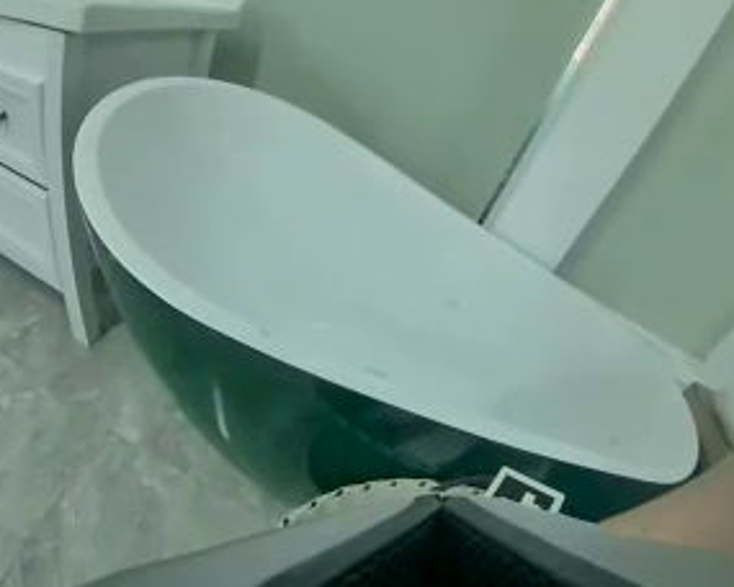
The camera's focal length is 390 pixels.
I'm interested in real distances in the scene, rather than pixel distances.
* **spatial distance point <359, 356> to point <431, 163>:** 61.0 centimeters
* **nearer the camera, point <717, 24> or point <397, 16>:** point <717, 24>
* **Distance (point <717, 24>, point <472, 6>):** 61.7 centimeters
* **point <431, 163> vs point <472, 6> closest:** point <472, 6>
